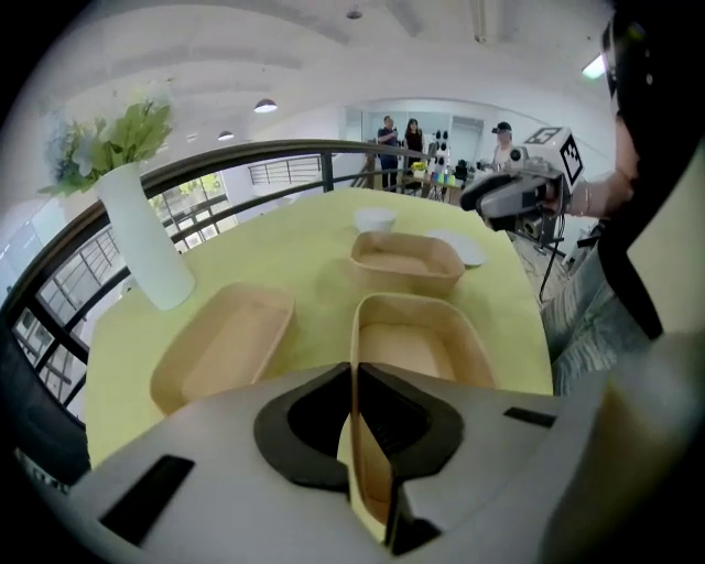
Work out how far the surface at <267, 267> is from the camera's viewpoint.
I'd say 0.285 meters.
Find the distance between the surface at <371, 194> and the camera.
Maybe 0.724 meters.
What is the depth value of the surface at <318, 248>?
Close to 0.334 meters.
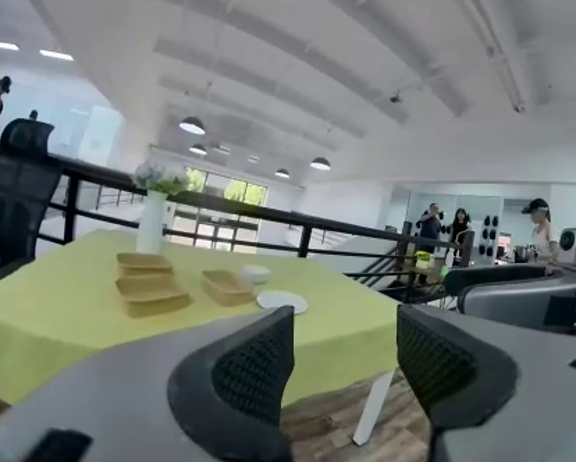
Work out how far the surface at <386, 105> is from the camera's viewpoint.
I'd say 3.658 meters.
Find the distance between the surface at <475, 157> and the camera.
Maybe 2.610 meters.
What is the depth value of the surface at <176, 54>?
Close to 3.412 meters.
